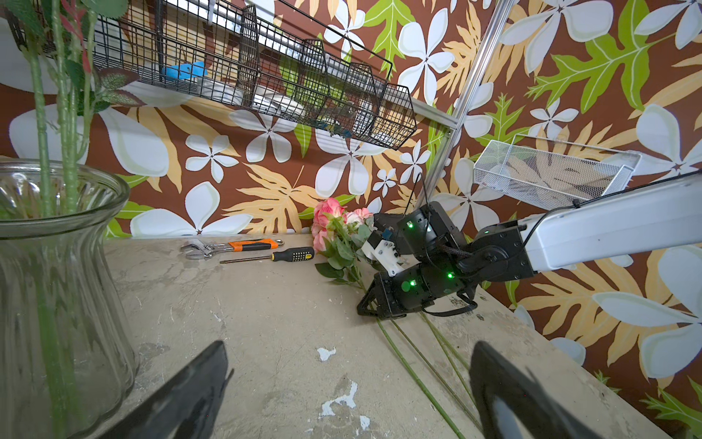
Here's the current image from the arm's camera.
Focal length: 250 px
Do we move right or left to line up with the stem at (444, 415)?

right

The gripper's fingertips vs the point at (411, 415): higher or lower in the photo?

higher

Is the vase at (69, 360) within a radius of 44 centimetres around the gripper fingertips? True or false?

true

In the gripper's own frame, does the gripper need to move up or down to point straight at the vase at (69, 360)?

down

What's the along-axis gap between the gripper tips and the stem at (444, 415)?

0.129 metres

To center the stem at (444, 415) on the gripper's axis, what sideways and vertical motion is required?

right: 0.135 metres and down: 0.303 metres

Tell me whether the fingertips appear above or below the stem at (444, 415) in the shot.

above

